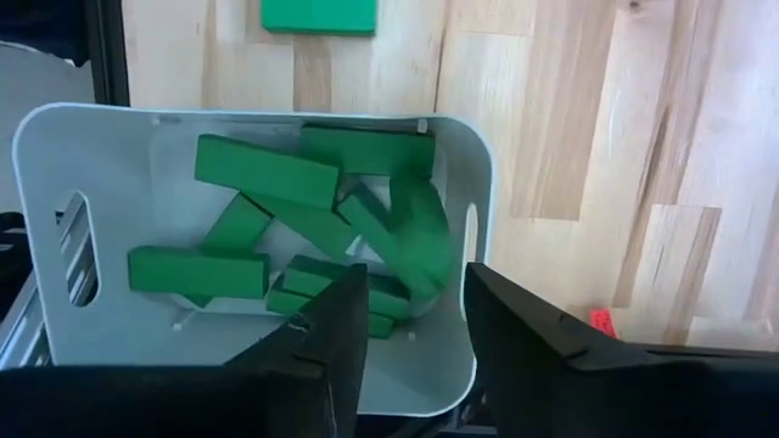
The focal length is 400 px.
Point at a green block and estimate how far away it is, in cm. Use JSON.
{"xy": [252, 169], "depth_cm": 21.3}
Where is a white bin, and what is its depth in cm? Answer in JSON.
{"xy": [106, 152], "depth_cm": 20.3}
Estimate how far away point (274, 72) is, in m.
0.23
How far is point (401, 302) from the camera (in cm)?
23.1
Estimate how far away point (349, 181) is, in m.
0.23
